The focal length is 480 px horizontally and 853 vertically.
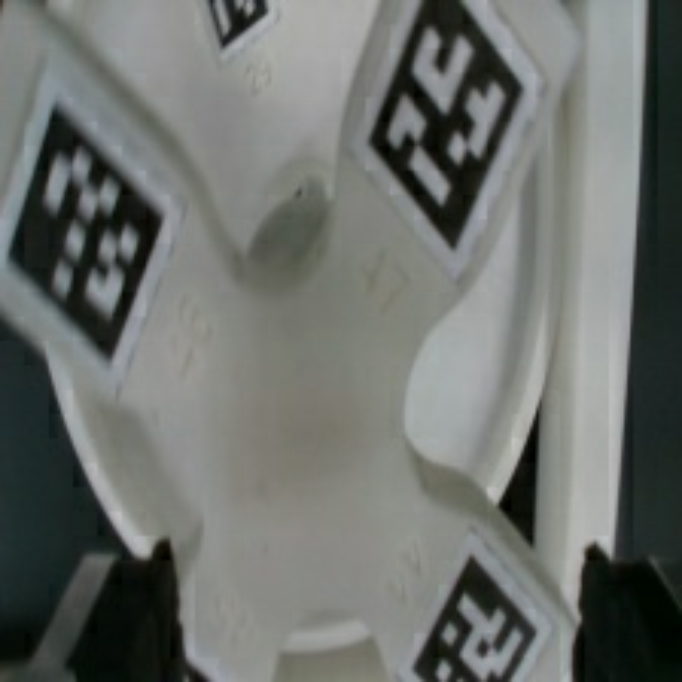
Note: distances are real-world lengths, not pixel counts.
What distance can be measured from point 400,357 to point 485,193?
0.075 feet

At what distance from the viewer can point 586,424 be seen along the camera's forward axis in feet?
0.623

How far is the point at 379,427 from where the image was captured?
9.4cm

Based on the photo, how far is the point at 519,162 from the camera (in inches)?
3.35

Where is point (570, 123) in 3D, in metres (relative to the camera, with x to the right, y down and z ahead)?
(0.083, -0.044, 0.179)

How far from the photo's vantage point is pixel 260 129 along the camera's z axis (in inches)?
7.40

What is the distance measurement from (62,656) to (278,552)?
0.136ft

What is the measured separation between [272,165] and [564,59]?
0.419 ft

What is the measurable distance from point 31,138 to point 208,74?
0.109 m

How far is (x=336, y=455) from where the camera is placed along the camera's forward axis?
94 millimetres

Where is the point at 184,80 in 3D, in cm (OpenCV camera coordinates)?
(-6.1, -5.4, 18.3)

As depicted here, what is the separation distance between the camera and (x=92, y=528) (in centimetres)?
21.7

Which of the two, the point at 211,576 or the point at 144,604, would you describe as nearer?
the point at 144,604

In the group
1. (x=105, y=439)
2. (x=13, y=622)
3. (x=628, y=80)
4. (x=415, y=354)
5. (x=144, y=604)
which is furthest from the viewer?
(x=13, y=622)

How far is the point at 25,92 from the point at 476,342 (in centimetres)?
17.3

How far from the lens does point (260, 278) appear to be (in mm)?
89

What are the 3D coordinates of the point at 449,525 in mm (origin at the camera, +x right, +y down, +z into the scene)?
(21, 22, 99)

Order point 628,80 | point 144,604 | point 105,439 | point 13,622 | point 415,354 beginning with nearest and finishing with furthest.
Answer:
point 144,604 < point 415,354 < point 628,80 < point 105,439 < point 13,622

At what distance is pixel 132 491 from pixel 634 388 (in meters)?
0.225

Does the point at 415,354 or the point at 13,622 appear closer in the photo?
the point at 415,354

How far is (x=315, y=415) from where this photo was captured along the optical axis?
0.303 feet

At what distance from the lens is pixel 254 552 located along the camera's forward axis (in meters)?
0.097

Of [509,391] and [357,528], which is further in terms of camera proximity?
[509,391]
